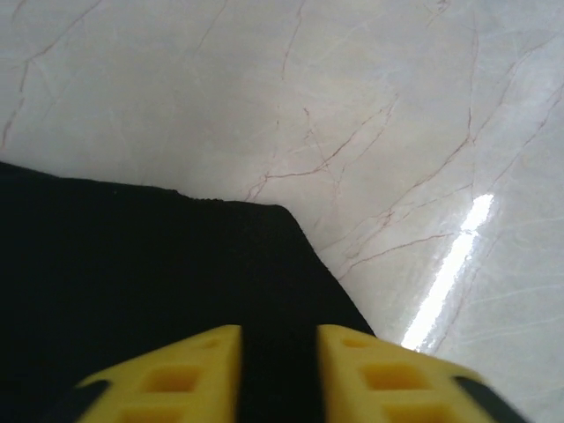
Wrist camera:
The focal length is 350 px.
The horizontal offset in the image from the tool tip to the black cloth @ (116, 270) is 0.05 meters to the left.
To line up on the black cloth @ (116, 270), the camera view shows the gripper should go up.
The black cloth @ (116, 270) appears at a camera distance of 0.10 meters.
